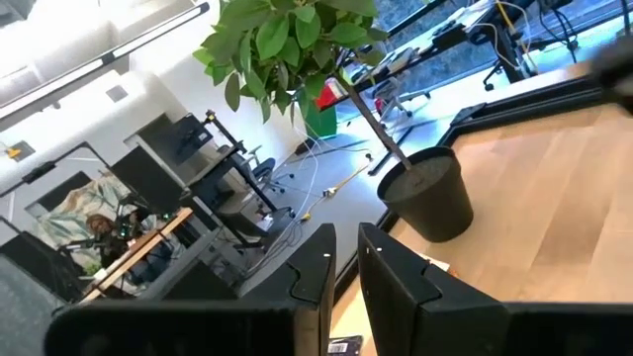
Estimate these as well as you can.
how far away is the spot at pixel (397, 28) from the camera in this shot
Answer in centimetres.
354.6
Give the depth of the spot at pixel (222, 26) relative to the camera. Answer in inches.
12.6
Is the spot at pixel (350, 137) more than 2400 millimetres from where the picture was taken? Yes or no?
Yes.
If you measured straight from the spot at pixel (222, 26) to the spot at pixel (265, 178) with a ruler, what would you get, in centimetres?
390.2
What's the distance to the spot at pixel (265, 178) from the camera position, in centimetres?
417.2
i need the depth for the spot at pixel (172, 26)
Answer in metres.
3.609
